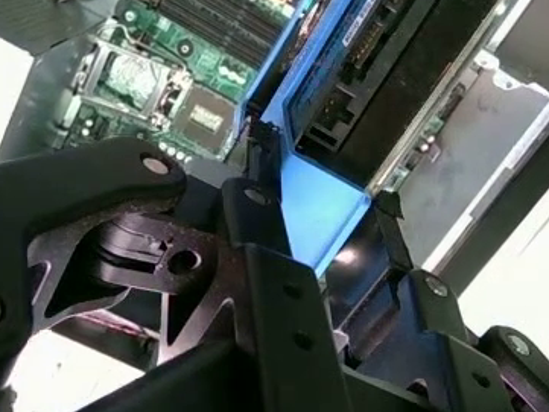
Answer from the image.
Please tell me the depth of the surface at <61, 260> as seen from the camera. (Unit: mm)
93

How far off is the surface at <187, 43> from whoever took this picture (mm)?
431

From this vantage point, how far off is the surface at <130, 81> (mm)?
438

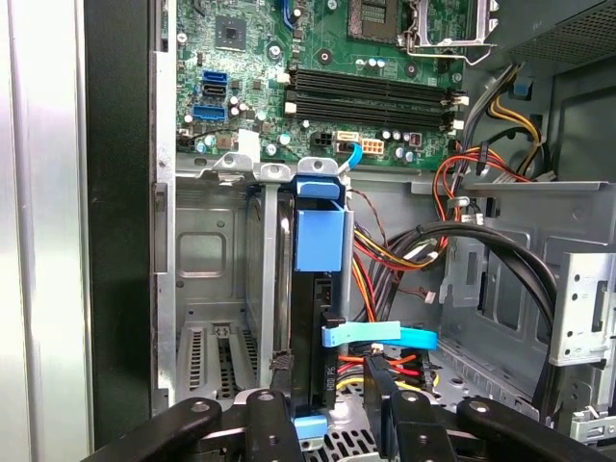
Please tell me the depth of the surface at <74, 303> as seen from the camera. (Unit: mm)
125

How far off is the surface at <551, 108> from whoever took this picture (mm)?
365

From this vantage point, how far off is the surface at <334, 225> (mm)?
164

